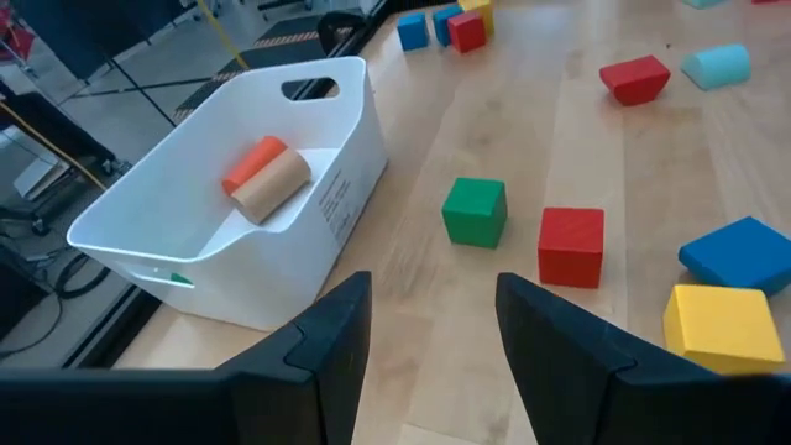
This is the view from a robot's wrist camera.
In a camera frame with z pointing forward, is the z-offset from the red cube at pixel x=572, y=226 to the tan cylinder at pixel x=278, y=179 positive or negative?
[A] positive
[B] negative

[A] positive

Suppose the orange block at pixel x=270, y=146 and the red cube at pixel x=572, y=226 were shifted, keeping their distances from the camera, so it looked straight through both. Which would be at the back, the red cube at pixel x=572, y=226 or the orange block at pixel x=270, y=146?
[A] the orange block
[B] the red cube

[A] the orange block

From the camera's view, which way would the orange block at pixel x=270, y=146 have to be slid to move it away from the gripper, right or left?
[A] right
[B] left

[B] left

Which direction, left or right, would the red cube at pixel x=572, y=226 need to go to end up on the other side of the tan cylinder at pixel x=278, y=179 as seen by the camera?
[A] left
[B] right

[A] left

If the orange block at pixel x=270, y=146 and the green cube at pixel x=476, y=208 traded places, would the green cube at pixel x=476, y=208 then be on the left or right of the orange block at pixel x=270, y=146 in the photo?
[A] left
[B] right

[A] left

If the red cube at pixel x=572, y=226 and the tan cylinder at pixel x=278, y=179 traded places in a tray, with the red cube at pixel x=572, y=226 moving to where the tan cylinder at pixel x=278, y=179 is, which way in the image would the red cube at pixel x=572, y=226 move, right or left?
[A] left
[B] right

[A] left

